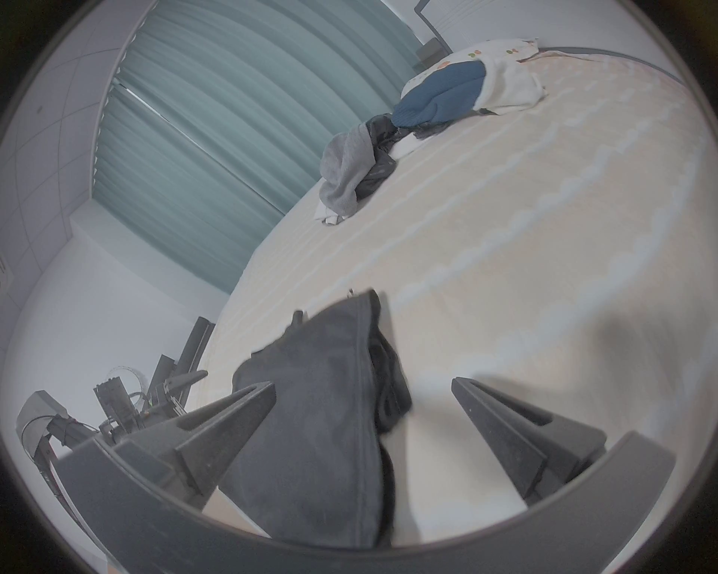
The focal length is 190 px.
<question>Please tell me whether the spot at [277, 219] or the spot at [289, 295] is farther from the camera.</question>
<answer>The spot at [277, 219]</answer>
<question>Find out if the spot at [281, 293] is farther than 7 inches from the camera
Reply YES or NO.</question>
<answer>YES</answer>
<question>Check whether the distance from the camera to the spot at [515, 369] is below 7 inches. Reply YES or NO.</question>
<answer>YES</answer>
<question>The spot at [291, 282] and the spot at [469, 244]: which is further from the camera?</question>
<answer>The spot at [291, 282]</answer>
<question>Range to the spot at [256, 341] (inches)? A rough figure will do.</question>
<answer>Roughly 14 inches</answer>
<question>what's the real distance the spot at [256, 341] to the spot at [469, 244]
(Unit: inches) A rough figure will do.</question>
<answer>Roughly 16 inches</answer>
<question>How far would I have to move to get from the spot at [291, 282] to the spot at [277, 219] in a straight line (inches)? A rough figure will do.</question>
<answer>Roughly 60 inches</answer>
